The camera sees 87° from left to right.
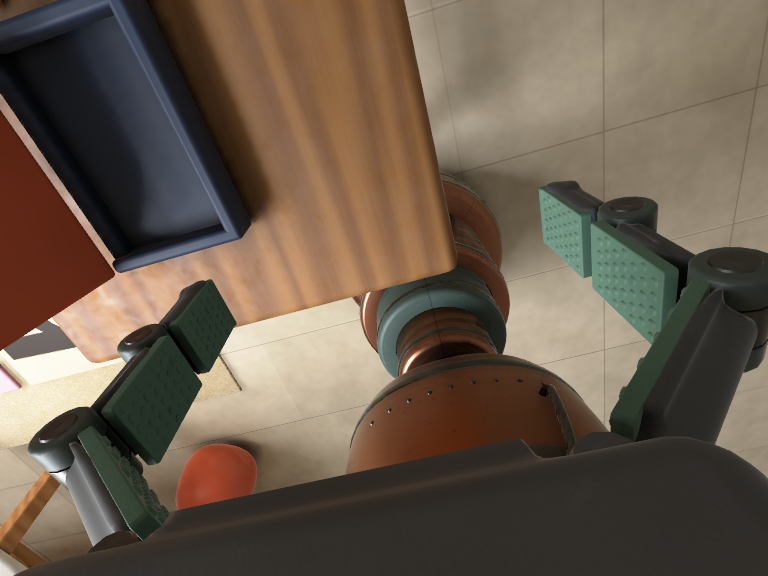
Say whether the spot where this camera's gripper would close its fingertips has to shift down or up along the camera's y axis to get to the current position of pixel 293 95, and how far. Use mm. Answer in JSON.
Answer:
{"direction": "up", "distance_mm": 204}

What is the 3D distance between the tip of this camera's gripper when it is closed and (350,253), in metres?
0.384

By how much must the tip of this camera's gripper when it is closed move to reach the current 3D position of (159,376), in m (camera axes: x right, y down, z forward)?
(-0.068, 0.040, -0.043)

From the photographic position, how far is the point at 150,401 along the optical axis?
0.400 ft

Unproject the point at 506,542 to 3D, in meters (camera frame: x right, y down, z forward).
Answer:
(0.011, 0.024, 0.037)

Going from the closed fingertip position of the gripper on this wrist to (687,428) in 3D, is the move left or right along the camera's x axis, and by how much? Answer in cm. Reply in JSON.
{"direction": "right", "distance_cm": 5.4}

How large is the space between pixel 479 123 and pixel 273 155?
0.923 meters

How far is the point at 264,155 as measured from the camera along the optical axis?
481mm

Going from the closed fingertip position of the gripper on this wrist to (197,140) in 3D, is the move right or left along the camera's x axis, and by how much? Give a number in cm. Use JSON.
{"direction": "left", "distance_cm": 19.6}

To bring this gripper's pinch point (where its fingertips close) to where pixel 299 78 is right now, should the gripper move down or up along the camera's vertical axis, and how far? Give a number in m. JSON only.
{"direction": "up", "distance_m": 0.219}

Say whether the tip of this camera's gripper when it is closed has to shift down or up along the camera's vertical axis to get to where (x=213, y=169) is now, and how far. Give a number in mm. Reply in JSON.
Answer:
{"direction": "up", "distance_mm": 121}

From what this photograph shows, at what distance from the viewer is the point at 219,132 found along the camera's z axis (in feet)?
1.531

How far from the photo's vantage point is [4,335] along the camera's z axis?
1.281ft

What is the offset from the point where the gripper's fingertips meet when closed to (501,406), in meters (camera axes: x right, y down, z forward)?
(0.143, 0.152, 0.306)

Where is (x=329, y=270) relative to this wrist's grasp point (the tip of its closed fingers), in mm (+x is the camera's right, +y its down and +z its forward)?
(-73, -13, 391)

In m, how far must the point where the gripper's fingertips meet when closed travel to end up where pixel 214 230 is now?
0.375

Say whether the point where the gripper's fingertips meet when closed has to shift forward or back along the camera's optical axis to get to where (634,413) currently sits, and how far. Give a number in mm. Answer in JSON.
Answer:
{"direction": "back", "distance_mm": 105}

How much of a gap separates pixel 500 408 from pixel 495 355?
137mm

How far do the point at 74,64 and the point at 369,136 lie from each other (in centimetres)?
31.1

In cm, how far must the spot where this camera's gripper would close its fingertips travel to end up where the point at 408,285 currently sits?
72.3
